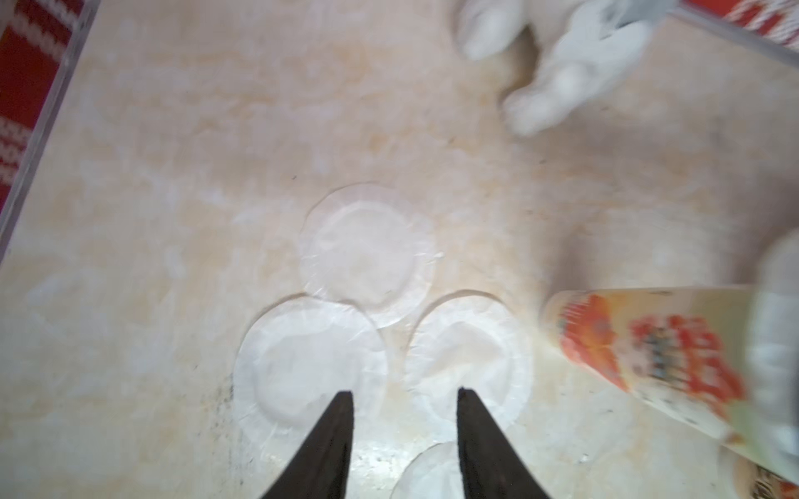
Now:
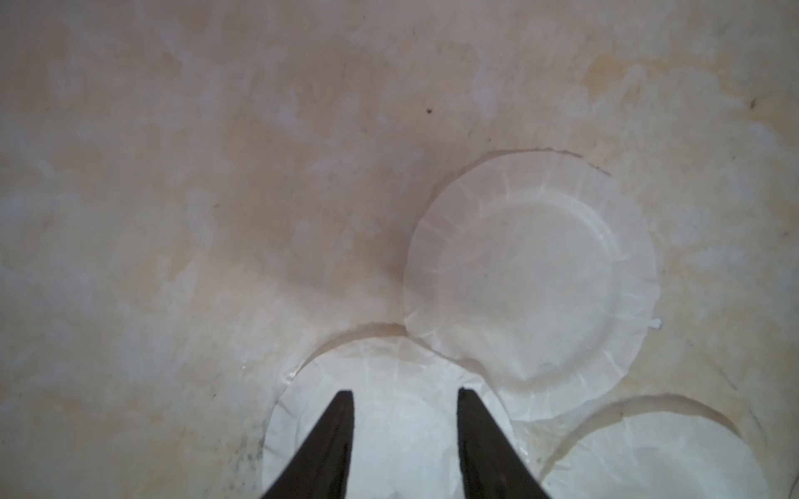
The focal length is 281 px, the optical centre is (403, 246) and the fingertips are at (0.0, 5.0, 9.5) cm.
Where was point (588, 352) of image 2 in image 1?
[408, 278]
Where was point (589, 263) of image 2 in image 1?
[395, 232]
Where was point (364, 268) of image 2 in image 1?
[275, 266]
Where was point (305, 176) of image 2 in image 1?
[233, 224]
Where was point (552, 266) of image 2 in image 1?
[377, 238]
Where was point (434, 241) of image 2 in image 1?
[310, 241]
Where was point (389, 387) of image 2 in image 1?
[303, 329]
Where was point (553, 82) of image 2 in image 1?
[354, 151]
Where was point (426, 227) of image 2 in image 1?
[305, 236]
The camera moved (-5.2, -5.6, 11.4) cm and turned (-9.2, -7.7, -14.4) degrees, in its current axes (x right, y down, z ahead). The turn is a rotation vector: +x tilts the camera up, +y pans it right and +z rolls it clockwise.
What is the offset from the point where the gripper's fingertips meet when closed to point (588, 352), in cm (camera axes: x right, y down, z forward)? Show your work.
Match in image 1: (408, 278)
Lens distortion: small
Corrected for the turn = (408, 278) rotated by (9.2, 7.7, 14.4) degrees = (443, 238)
Disparity in x = 443 - 588 = -145 px
Pixels from centre = 443 - 403 = 40 px
Depth = (focal length * move right - pixels from centre * move ahead) / disparity = (281 * (-5.2) - 40 * 11.4) / (-145) = (-1461.2 - 456) / (-145) = -1917.2 / (-145) = 13.2 cm
Right of the camera: about 8.7 cm
Down from the camera: about 4.7 cm
From the fingertips = (right, down, depth) - fingertips = (8.7, 4.7, 13.2) - (0.0, 5.0, 9.5) = (8.7, -0.3, 3.7) cm
Would closing now pinch that exact spot? no
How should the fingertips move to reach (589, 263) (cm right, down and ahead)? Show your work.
Match in image 1: (395, 232)
Lens distortion: small
Corrected for the turn = (395, 232) rotated by (9.2, 7.7, 14.4) degrees = (442, 189)
Disparity in x = 442 - 589 = -147 px
Pixels from centre = 442 - 403 = 39 px
Depth = (focal length * move right - pixels from centre * move ahead) / disparity = (281 * (-5.2) - 39 * 11.4) / (-147) = (-1461.2 - 444.6) / (-147) = -1905.8 / (-147) = 13.0 cm
Right of the camera = (x - centre x) * depth / focal length = (589 - 403) * 13.0 / 281 = 8.6 cm
Down from the camera = (y - centre y) * depth / focal length = (263 - 246) * 13.0 / 281 = 0.8 cm
From the fingertips = (right, down, depth) - fingertips = (8.6, 0.8, 13.0) - (0.0, 5.0, 9.5) = (8.6, -4.2, 3.5) cm
Would closing now pinch that exact spot? no
